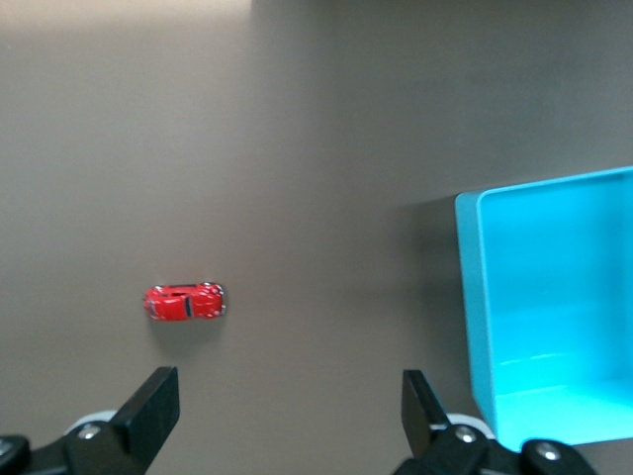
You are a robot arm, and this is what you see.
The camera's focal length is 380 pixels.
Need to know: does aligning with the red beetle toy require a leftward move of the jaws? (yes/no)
Yes.
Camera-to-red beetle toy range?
From where the picture was taken, the red beetle toy is about 45.9 cm away.
